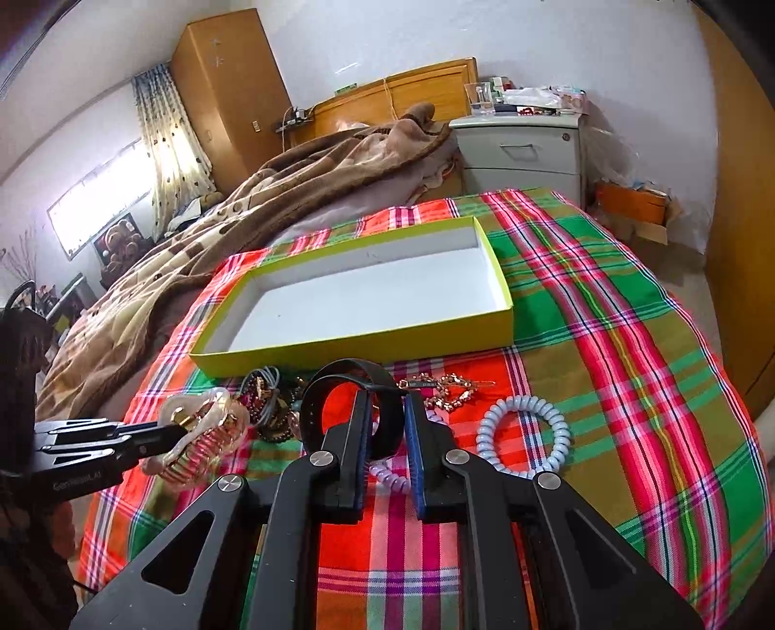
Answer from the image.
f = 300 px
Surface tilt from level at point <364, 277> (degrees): 2
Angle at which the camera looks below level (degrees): 39
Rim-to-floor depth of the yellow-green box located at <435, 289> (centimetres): 3.0
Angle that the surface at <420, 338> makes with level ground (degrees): 90
